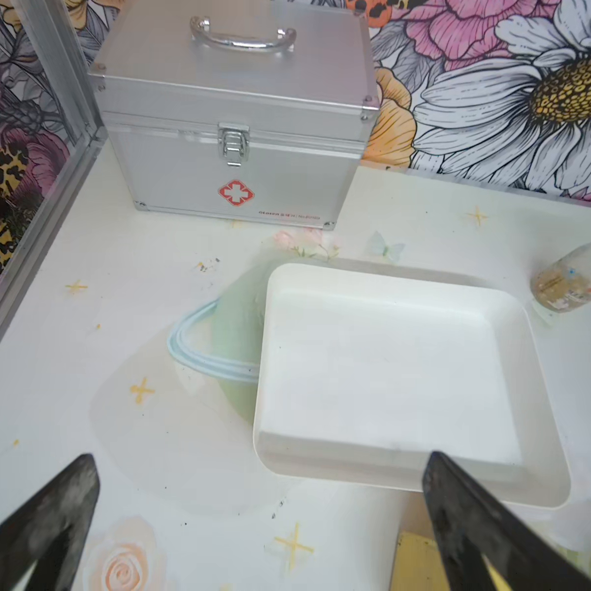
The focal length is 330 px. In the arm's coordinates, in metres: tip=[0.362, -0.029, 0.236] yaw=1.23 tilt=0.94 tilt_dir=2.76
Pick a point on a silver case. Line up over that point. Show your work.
Silver case: at (184, 95)
Going straight down, the gripper lands at: (252, 468)
Error right in the picture ≈ -0.066 m
Error up in the picture ≈ 0.273 m
Picture right, in the arm's axes = (cos(yaw), sin(yaw)) = (cos(1.23), sin(1.23)) = (0.334, 0.942)
Picture up, in the arm's axes = (-sin(yaw), cos(yaw)) = (-0.942, 0.334)
Move = error right × picture right + error up × picture up = -0.066 × (0.334, 0.942) + 0.273 × (-0.942, 0.334) = (-0.279, 0.029) m
Target = tip + move = (0.362, -0.029) + (-0.279, 0.029) = (0.083, 0.000) m
Distance to move = √((-0.279)² + 0.029²) = 0.281 m
Already lined up (within 0.02 m)? 0.281 ≥ 0.02, so no
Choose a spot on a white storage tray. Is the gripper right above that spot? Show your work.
White storage tray: at (401, 370)
Going straight down, the gripper lands at: (252, 468)
Error right in the picture ≈ 0.156 m
Error up in the picture ≈ 0.085 m
Picture right, in the arm's axes = (cos(yaw), sin(yaw)) = (cos(1.23), sin(1.23)) = (0.334, 0.942)
Picture up, in the arm's axes = (-sin(yaw), cos(yaw)) = (-0.942, 0.334)
Move = error right × picture right + error up × picture up = 0.156 × (0.334, 0.942) + 0.085 × (-0.942, 0.334) = (-0.028, 0.175) m
Target = tip + move = (0.362, -0.029) + (-0.028, 0.175) = (0.334, 0.146) m
Distance to move = √((-0.028)² + 0.175²) = 0.177 m
Lined up (within 0.02 m)? 0.177 ≥ 0.02, so no
